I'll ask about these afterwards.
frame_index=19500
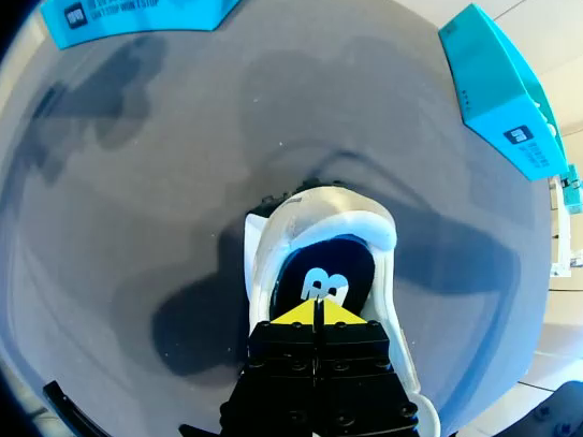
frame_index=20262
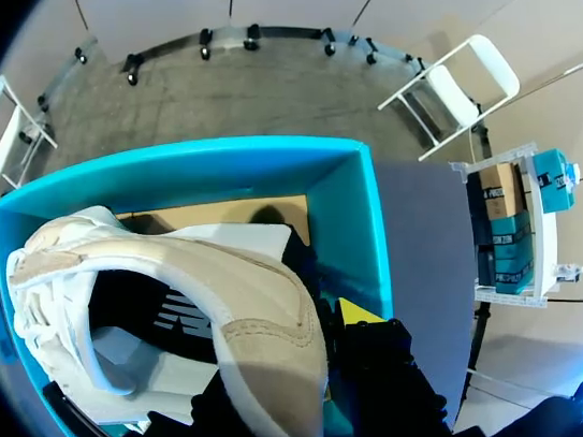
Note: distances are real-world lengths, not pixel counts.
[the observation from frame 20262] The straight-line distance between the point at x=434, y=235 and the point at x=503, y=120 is 202.7 centimetres.
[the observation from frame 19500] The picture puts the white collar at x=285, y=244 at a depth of 10.0 centimetres.
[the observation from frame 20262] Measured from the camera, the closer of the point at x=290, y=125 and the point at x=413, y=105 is the point at x=290, y=125.
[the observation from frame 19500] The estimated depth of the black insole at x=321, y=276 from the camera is 12.1 centimetres.
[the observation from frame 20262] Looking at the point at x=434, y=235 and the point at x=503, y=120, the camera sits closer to the point at x=434, y=235.
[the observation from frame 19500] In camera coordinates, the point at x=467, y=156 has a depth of 26.8 centimetres.
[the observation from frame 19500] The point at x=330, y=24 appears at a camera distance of 23.9 centimetres.
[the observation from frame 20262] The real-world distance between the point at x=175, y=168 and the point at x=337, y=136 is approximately 117.6 centimetres.
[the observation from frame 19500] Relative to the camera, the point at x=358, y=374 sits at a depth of 6.0 centimetres.
